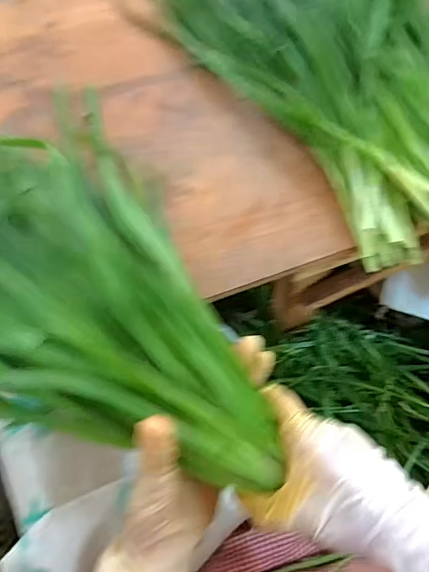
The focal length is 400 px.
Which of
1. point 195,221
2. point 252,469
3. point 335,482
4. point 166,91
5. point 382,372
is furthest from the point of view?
point 382,372

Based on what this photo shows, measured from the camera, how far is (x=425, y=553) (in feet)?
0.60

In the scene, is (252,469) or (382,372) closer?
(252,469)

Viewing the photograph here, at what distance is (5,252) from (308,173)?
26.1cm

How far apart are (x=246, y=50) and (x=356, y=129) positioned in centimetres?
14.7

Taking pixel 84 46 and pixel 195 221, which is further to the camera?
pixel 84 46

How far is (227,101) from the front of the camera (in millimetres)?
425

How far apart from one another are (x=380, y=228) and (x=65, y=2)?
452mm

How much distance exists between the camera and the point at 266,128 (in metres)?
0.41

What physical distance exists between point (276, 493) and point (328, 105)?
1.113 feet

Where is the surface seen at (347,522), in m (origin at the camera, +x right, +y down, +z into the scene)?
(0.074, 0.132, 0.202)

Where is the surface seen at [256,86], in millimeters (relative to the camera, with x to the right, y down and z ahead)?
(45, -194, 418)

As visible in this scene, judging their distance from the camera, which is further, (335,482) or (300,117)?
(300,117)

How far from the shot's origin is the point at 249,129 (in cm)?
41.1

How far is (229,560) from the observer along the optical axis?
1.076 feet

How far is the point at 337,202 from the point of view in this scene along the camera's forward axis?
1.197ft

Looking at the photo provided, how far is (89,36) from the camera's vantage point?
0.49 metres

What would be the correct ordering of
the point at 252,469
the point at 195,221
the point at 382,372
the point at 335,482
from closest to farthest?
the point at 335,482, the point at 252,469, the point at 195,221, the point at 382,372

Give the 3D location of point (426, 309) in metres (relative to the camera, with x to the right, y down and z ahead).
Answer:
(0.359, 0.040, 0.638)

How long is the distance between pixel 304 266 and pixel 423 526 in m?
0.23

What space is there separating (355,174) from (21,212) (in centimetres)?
26.9

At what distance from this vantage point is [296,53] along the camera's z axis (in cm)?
40.8

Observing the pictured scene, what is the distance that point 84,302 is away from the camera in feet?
0.88
